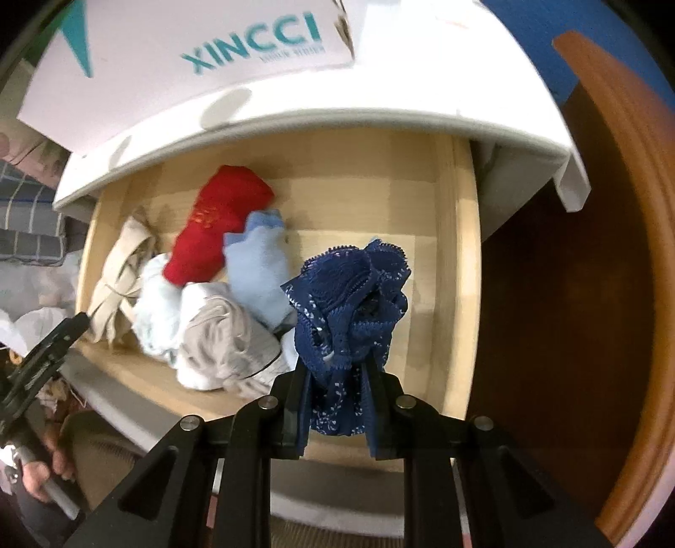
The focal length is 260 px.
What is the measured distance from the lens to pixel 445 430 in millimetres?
63

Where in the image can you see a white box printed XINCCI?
(211, 47)

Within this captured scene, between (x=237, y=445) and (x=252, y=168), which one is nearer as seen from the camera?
(x=237, y=445)

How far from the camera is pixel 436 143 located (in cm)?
19.5

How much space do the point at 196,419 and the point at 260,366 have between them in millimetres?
101

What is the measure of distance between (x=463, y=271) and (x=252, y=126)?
132mm

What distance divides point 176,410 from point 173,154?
0.174 m

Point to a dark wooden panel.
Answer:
(570, 295)

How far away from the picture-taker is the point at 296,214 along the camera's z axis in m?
0.236

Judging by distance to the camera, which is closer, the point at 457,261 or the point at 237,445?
the point at 237,445

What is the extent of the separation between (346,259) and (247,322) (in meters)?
0.097

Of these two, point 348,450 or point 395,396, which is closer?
point 395,396

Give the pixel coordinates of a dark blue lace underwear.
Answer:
[350, 295]

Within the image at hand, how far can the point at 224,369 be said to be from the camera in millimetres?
159

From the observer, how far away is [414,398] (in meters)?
0.077

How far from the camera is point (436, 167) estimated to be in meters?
0.198

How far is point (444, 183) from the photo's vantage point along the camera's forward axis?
0.565ft

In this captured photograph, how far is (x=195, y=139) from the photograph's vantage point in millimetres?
105

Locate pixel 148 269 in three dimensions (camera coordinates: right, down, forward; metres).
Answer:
(-0.195, -0.016, 0.218)

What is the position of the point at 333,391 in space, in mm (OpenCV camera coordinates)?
(-1, 38, 89)
